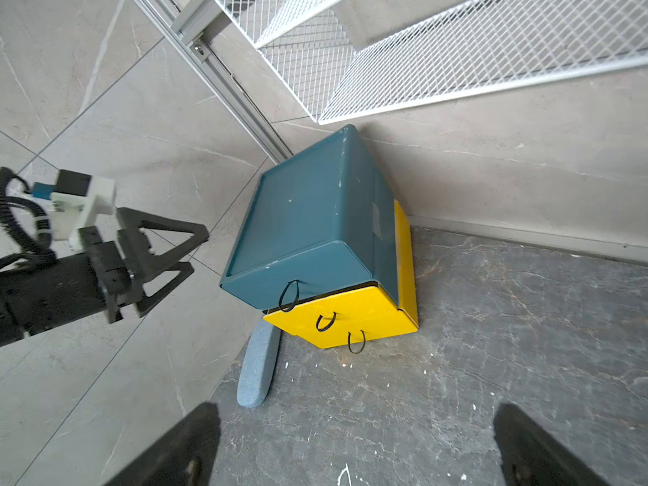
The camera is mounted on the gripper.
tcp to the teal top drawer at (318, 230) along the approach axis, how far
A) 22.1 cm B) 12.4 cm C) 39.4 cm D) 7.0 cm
A
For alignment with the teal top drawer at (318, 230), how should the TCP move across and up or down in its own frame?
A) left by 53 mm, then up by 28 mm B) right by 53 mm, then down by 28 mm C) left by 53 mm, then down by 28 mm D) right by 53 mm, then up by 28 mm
C
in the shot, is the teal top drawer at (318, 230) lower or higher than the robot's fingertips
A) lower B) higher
B
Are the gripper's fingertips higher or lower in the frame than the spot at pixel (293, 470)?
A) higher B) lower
A
